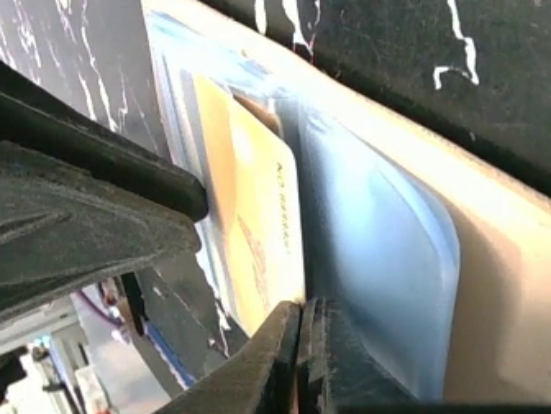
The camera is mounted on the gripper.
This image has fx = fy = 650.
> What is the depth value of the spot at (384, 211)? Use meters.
0.125 m
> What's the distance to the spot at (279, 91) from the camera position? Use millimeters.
147 mm
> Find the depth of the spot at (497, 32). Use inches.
3.6 in
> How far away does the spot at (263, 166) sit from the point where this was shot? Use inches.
6.1 in
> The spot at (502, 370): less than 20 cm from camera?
yes
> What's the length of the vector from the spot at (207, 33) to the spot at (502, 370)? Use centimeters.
11.3 cm
